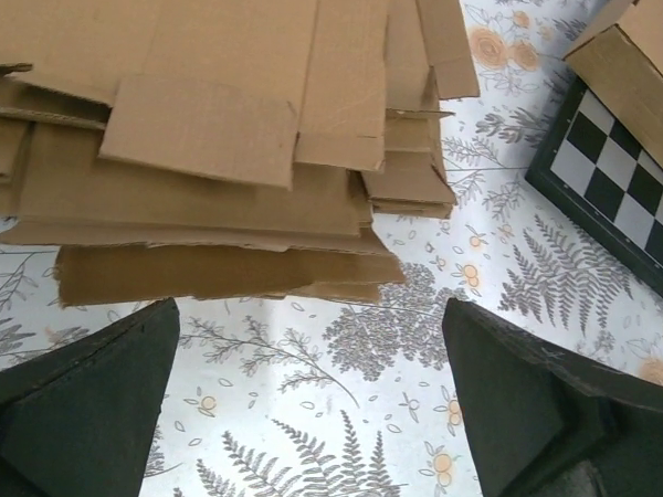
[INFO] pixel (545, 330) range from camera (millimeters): 363
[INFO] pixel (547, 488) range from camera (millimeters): 84
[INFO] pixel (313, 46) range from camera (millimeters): 290
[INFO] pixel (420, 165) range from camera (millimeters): 307
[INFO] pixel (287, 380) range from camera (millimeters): 283
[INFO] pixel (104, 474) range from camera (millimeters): 97
